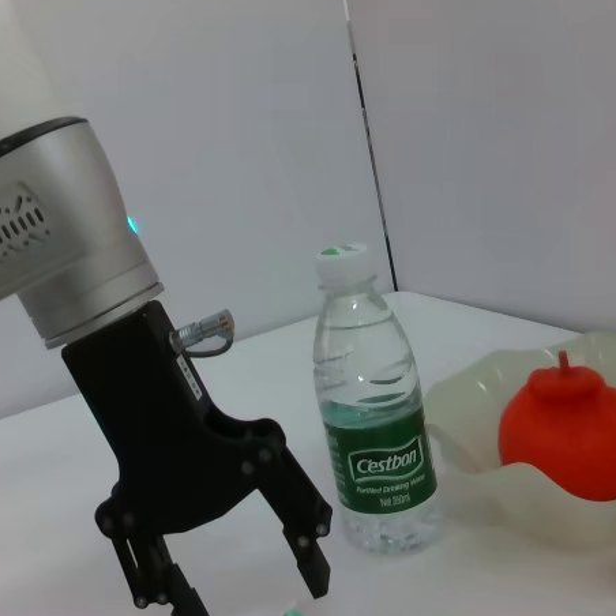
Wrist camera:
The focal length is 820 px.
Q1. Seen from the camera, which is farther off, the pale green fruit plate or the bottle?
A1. pale green fruit plate

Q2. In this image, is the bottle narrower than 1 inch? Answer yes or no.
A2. no

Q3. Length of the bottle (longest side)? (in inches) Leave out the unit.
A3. 7.1

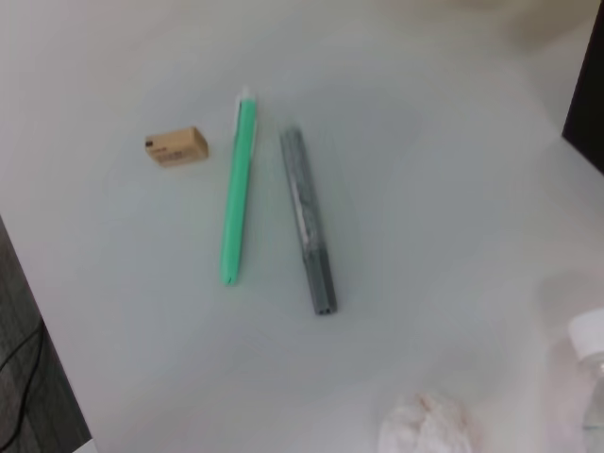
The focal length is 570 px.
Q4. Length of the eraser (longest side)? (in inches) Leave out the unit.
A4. 1.4

